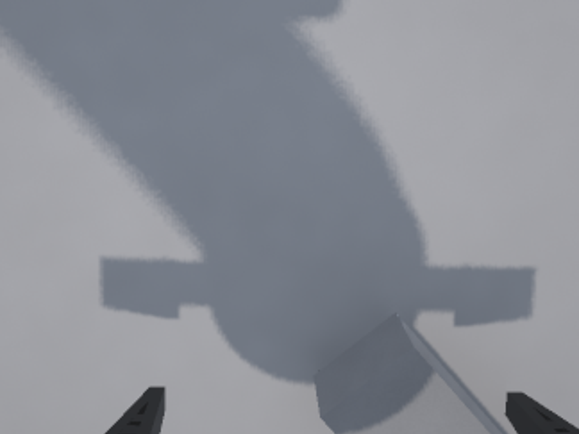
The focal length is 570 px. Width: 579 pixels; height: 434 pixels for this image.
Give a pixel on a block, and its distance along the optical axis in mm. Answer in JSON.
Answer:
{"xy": [422, 424], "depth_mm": 188}

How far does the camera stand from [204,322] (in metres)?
0.20

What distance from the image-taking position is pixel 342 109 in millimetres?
185

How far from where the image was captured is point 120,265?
7.70 inches

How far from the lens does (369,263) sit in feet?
0.65

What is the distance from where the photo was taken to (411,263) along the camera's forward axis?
20.0 cm

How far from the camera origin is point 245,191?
0.19 metres
